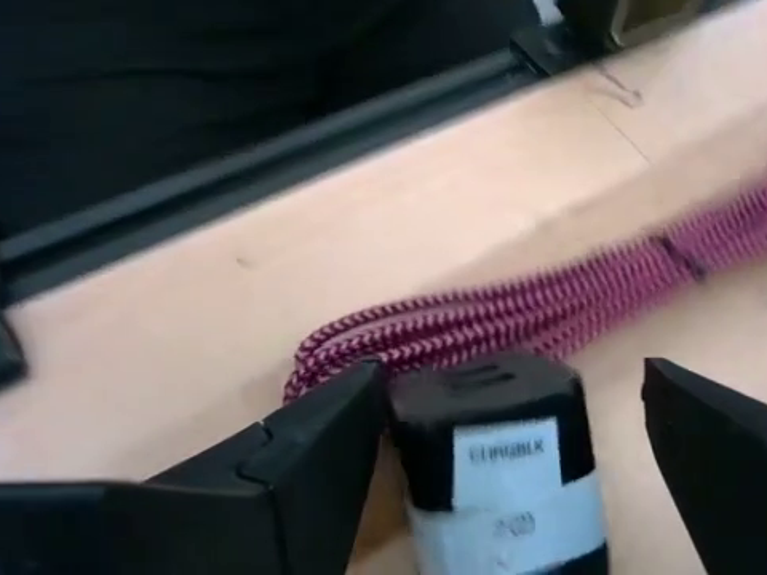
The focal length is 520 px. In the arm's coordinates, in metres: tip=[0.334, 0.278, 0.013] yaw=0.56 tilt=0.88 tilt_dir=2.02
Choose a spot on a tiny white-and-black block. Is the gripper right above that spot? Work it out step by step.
Tiny white-and-black block: pixel (499, 456)
Going straight down, the gripper lands at: (510, 378)
Offset right in the image ≈ -0.006 m
Offset up in the image ≈ -0.020 m
Image right, in the arm's axes = (cos(yaw), sin(yaw)) = (cos(0.56), sin(0.56)) = (0.847, 0.531)
Image up, in the arm's axes = (-sin(yaw), cos(yaw)) = (-0.531, 0.847)
Move = offset right · image right + offset up · image up = -0.006 · (0.847, 0.531) + (-0.020) · (-0.531, 0.847) = (0.006, -0.020) m
New position = tip + move = (0.334, 0.278) + (0.006, -0.020) = (0.340, 0.258) m
Distance to move = √(0.006² + (-0.020)²) = 0.021 m
Lined up (within 0.02 m)? 0.021 ≥ 0.02, so no
